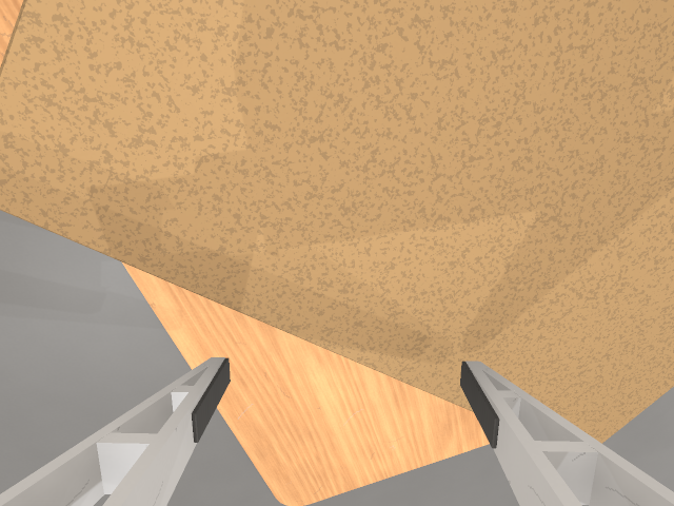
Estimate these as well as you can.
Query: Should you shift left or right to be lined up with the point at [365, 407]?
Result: right
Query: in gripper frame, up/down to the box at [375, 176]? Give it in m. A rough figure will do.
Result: 0.06 up
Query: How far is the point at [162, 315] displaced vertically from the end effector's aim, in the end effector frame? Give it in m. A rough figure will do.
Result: 0.01 up
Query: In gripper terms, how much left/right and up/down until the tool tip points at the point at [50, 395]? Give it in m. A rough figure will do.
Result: 0.12 to the left / 0.02 down
